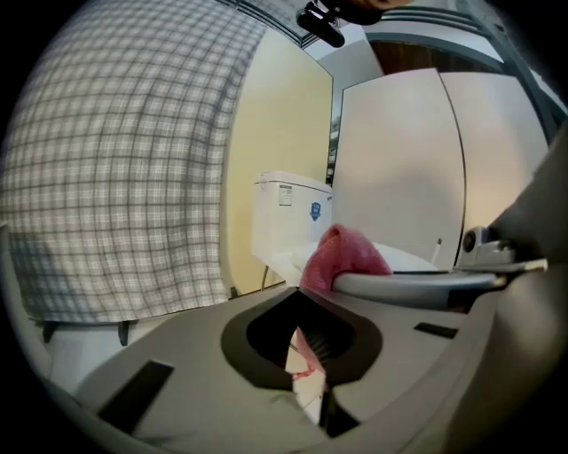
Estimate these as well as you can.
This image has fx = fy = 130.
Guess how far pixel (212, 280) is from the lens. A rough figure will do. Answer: Approximately 20 in.
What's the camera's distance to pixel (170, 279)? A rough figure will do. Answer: 16 in or so.
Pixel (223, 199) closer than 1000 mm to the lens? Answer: Yes.
